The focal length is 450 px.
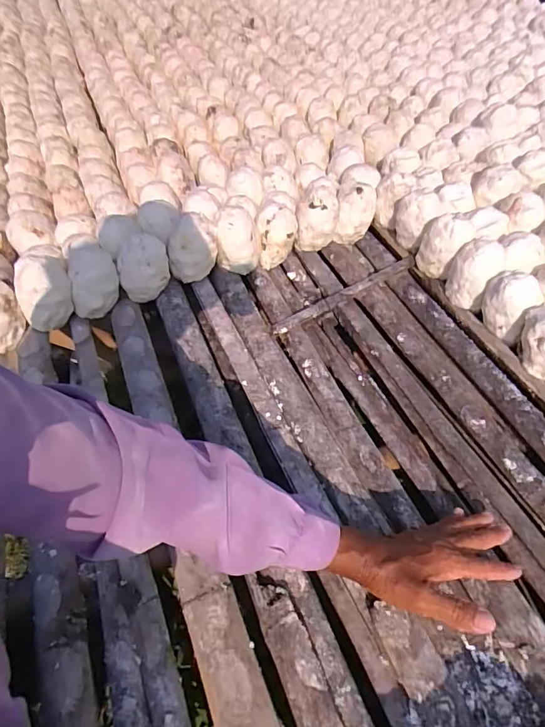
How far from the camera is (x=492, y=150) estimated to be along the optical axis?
853 mm

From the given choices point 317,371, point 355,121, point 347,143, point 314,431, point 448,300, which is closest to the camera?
point 314,431

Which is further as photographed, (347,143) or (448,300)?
(347,143)

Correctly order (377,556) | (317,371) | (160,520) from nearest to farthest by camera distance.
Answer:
1. (160,520)
2. (377,556)
3. (317,371)

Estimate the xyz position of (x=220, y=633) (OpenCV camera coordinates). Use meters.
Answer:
(-0.050, 0.259, 0.433)

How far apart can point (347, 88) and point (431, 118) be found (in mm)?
258

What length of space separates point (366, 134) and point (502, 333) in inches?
21.43

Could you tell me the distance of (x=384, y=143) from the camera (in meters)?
0.94

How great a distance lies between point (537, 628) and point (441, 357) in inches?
14.45

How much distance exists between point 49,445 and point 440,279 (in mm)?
674

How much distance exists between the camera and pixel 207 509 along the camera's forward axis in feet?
1.16

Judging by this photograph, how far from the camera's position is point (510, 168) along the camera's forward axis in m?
0.79

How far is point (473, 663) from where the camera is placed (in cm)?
42.8

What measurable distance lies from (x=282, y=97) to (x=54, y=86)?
0.57 metres

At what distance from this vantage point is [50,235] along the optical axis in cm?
75.4

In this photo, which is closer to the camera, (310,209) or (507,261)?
(507,261)

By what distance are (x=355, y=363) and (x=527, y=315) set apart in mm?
248

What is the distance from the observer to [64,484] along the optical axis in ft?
0.90

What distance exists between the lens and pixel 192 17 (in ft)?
4.52

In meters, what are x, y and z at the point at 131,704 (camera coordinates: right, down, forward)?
(-0.127, 0.308, 0.407)

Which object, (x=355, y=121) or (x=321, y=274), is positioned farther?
(x=355, y=121)

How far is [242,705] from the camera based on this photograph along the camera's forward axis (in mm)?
397

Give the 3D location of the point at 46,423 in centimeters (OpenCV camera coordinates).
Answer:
(-13.5, 3.6, 26.9)
